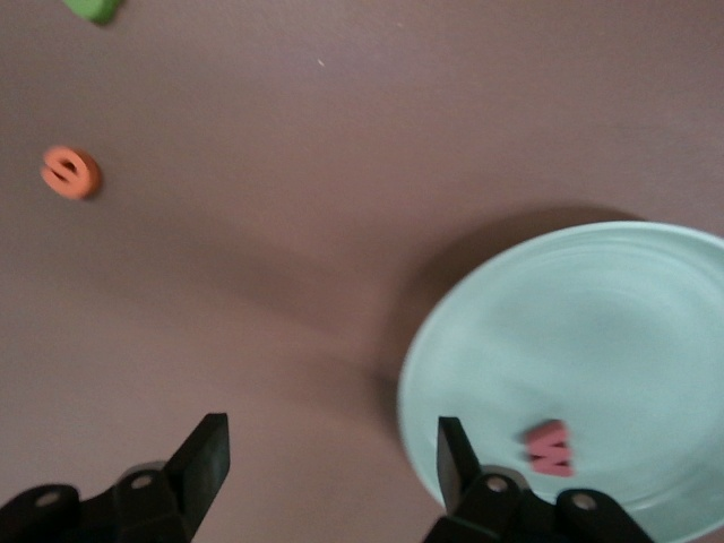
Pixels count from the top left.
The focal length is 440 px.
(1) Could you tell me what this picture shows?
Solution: A black two-fingered gripper is over a brownish surface with a pale green plate holding a small pinkish-red letter-shaped piece, while an orange piece and part of a green one lie off the plate.
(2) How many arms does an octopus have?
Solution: Eight
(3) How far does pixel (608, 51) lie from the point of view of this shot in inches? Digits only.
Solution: 7.6
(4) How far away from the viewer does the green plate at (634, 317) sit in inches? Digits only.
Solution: 8.9
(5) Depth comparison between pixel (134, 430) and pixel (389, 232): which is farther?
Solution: pixel (134, 430)
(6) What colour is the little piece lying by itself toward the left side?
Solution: Orange
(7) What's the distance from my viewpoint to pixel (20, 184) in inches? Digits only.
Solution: 9.6
